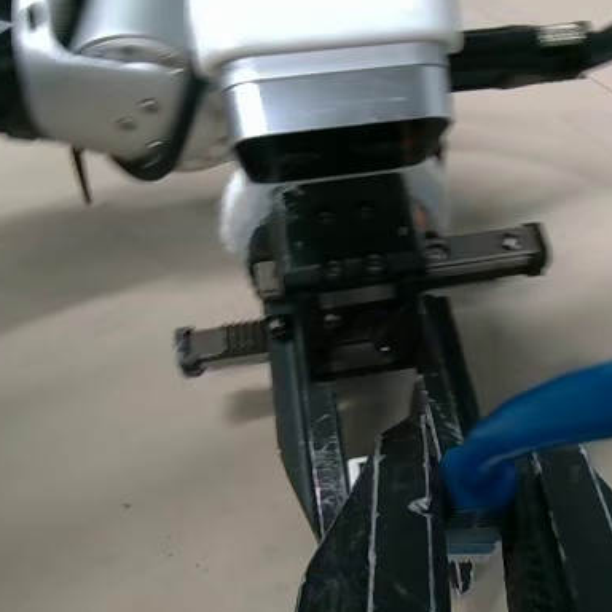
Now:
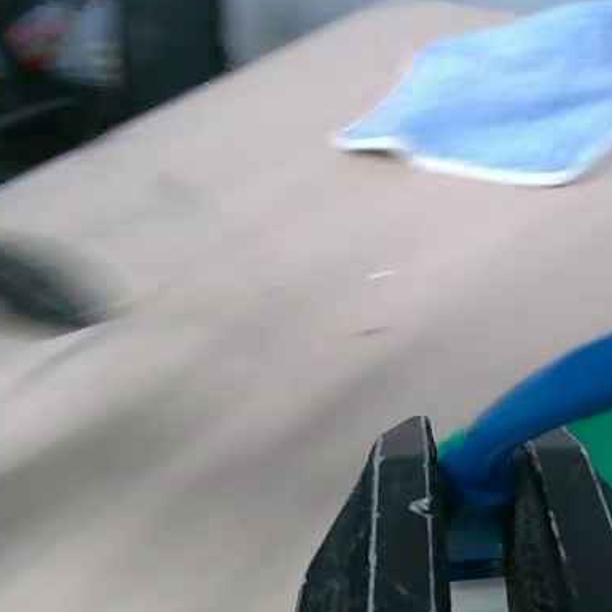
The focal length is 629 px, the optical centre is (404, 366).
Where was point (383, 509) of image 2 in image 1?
on the gripper
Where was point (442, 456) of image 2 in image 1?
on the gripper
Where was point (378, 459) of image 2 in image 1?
on the gripper
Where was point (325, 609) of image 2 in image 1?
on the gripper
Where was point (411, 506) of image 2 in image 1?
on the gripper
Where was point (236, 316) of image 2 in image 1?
hidden
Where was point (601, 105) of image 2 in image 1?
out of view
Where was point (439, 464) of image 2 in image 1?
on the gripper
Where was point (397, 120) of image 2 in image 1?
out of view
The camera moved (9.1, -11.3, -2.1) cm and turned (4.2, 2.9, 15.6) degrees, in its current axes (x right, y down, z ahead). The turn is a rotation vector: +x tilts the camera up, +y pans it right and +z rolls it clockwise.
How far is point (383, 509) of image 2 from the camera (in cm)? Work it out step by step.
In image 1: it moves with the camera, so can't triangulate
Depth ≈ 7.0 cm
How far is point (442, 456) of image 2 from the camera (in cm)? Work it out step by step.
In image 1: it moves with the camera, so can't triangulate
Depth ≈ 8.1 cm
